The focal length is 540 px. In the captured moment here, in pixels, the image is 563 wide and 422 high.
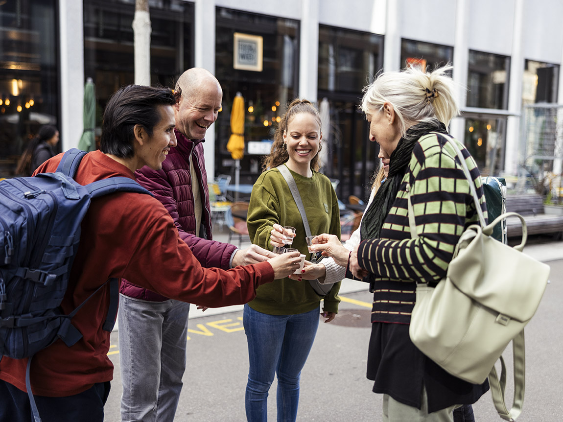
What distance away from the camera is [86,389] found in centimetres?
202

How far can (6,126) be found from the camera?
10.3m

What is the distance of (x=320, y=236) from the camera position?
9.07 feet

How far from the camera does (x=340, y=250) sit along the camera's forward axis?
263 cm

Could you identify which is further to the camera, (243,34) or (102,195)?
(243,34)

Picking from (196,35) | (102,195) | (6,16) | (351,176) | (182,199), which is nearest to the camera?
(102,195)

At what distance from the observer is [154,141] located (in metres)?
2.16

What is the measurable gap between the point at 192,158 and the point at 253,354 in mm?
1170

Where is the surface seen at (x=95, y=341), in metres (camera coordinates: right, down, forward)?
(-0.70, 0.49, 2.04)

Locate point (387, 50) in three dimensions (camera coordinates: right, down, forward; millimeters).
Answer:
(3036, -4629, 15680)

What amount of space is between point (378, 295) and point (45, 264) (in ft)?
4.13

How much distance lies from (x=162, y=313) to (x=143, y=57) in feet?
23.7

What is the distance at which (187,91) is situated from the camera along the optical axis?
2.88 m

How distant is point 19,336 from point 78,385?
30cm

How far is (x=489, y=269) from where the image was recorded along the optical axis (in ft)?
6.36

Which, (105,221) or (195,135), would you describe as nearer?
(105,221)

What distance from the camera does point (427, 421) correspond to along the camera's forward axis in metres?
2.10

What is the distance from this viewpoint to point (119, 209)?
1929mm

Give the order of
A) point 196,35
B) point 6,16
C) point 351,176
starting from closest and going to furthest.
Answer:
point 6,16, point 196,35, point 351,176

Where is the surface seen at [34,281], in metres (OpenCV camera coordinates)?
(-0.81, 0.23, 1.78)

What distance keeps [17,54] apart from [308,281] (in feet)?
31.1

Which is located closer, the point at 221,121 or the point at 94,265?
the point at 94,265

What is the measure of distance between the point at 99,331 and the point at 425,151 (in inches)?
55.8
